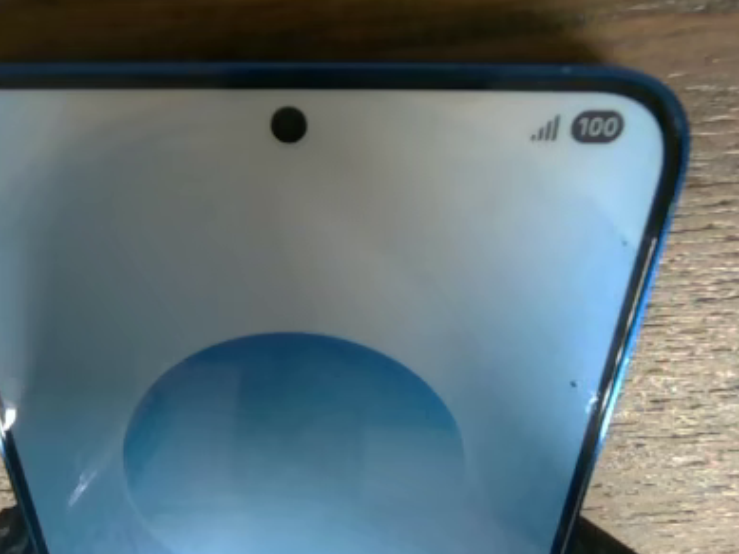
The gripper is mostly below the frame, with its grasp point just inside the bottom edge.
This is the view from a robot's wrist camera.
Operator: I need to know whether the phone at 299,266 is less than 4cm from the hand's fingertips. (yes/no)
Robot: No
